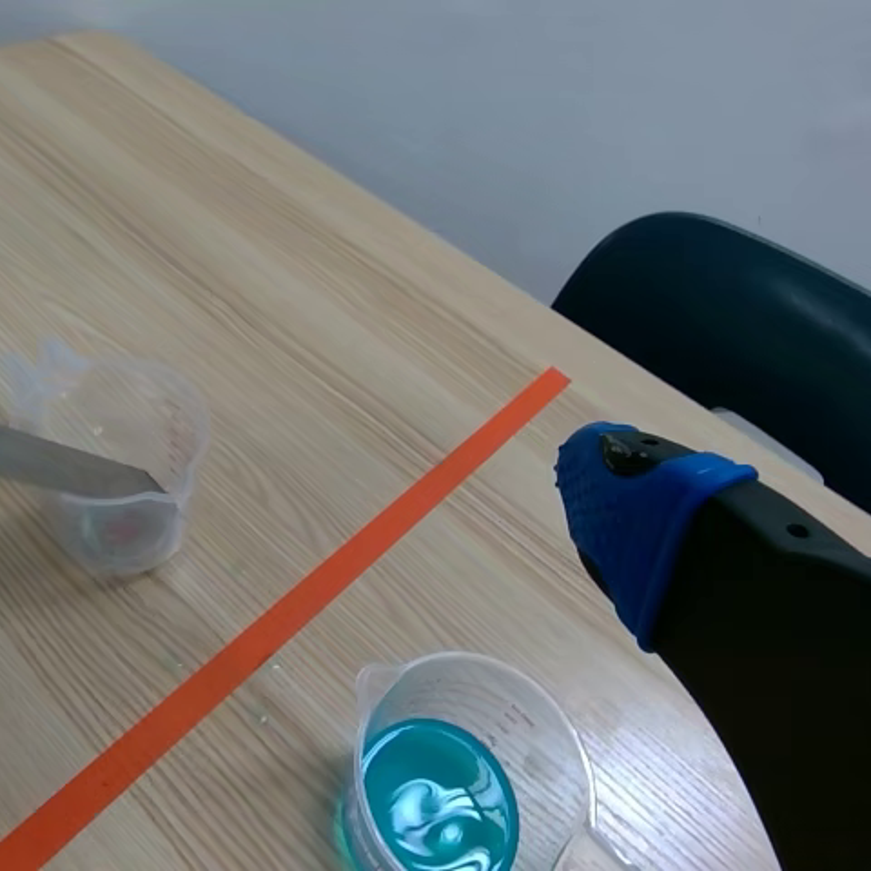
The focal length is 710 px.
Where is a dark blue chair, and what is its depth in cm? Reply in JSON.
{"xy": [763, 334], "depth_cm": 57.9}
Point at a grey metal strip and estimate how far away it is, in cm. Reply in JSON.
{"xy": [46, 459], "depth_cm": 32.1}
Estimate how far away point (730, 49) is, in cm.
90.0
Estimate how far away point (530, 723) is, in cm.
29.0
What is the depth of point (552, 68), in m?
0.91
